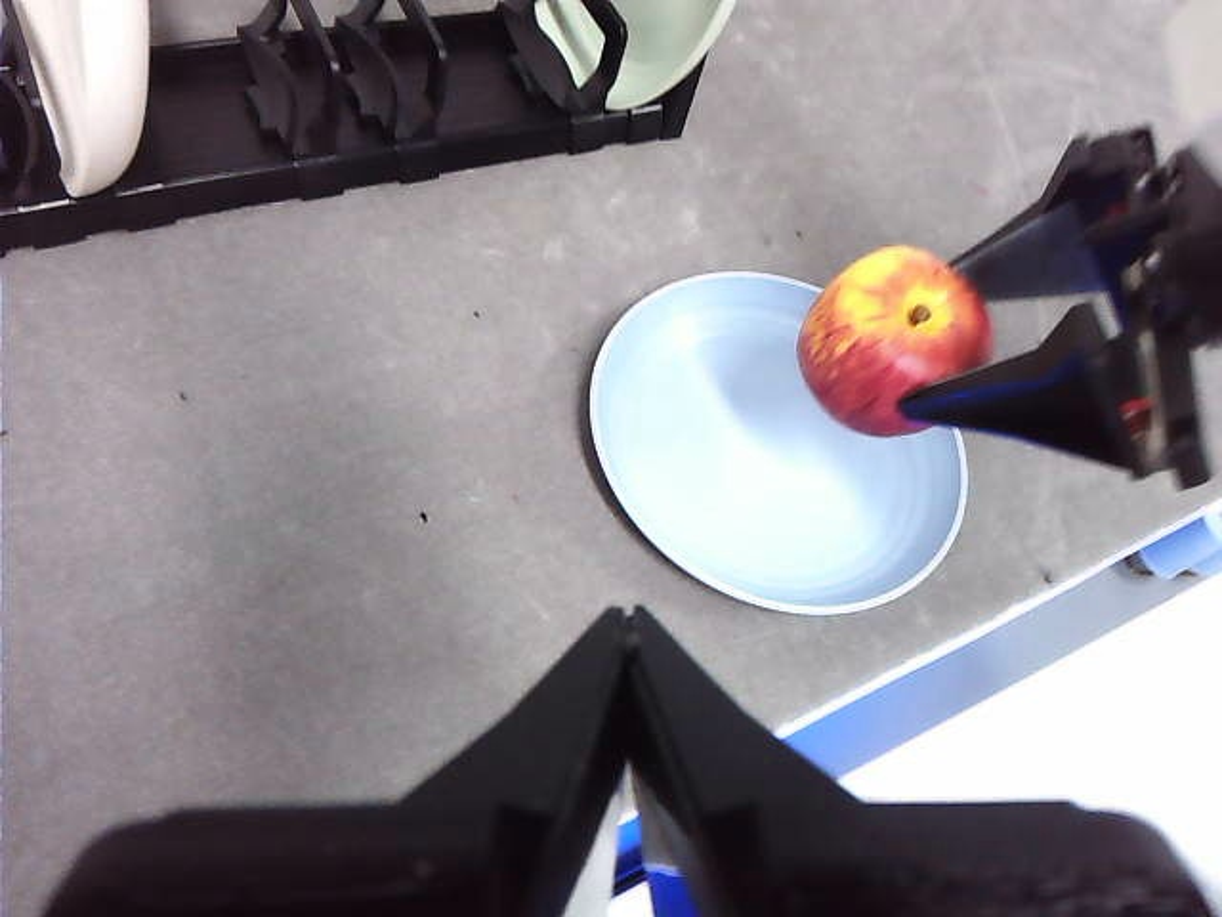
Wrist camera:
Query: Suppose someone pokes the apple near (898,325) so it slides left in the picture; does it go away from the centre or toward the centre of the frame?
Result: Toward the centre.
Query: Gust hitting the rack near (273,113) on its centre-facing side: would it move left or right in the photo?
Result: Left.
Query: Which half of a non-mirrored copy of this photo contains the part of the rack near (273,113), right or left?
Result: Left.
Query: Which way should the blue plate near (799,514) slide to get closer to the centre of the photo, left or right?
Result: Left.
